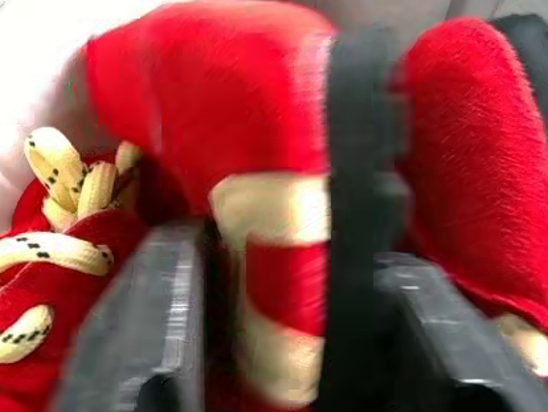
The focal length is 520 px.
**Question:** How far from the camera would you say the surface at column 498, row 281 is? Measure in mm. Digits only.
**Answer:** 87

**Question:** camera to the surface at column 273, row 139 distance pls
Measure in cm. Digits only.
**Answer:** 7.0

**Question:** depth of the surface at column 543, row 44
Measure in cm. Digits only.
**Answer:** 10.7

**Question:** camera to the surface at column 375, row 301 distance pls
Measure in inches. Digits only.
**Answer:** 2.9

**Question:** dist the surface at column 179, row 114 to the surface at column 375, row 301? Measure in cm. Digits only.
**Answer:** 4.4

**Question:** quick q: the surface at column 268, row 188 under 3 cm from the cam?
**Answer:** No.

